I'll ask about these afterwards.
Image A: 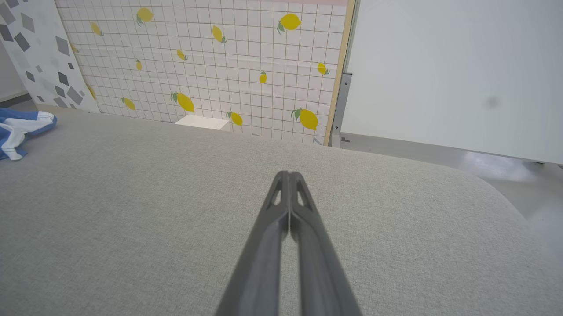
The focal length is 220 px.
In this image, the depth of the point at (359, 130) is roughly 107 cm.
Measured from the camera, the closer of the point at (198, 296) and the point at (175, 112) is the point at (198, 296).
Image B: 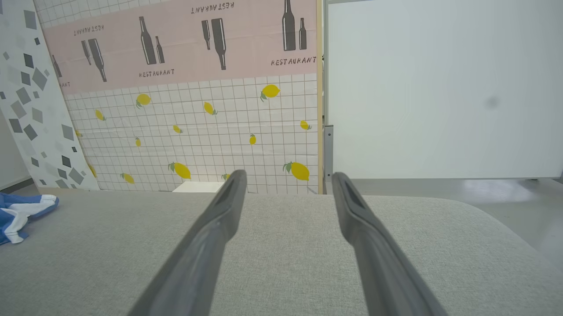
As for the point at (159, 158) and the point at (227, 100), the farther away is the point at (159, 158).
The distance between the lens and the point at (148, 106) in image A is 108 cm.
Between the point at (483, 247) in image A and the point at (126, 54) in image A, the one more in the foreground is the point at (483, 247) in image A.
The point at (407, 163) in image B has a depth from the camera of 104 cm.
